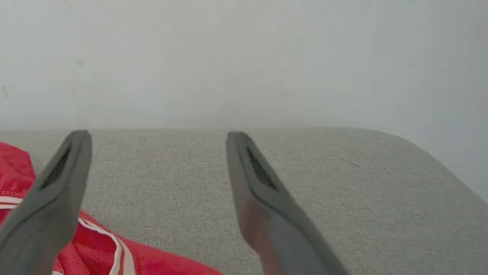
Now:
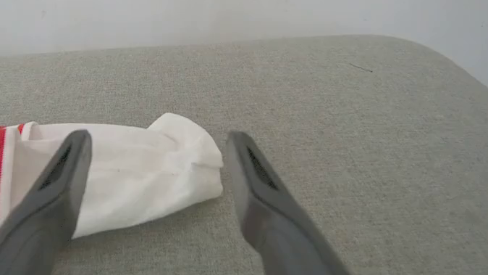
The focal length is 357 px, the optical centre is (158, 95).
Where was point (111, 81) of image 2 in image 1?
[132, 163]
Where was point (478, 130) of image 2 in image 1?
[450, 225]
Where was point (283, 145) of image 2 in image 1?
hidden
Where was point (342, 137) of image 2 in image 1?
[330, 227]
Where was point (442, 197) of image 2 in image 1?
out of view
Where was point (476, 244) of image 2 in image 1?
out of view
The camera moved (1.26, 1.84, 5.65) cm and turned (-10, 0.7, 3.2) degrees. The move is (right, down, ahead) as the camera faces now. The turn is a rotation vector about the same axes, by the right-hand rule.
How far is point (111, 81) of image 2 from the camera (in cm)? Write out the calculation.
Same point in image 1: (132, 163)
Lens distortion: small
Without the rotation = (132, 163) rotated by (10, -0.7, -3.2) degrees = (130, 101)
Disparity in y = 101 − 81 = 20 px
Pixels from centre = 101 − 95 = 6 px
Depth = (focal length × move down − pixels from centre × move ahead) / disparity = (357 × 1.84 − 6 × 5.65) / 20 = (656.88 − 33.9) / 20 = 622.98 / 20 = 31.1 cm
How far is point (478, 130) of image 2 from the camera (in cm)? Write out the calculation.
Same point in image 1: (450, 225)
Lens distortion: too large to triangulate
Depth by eye ≈ 25.4 cm
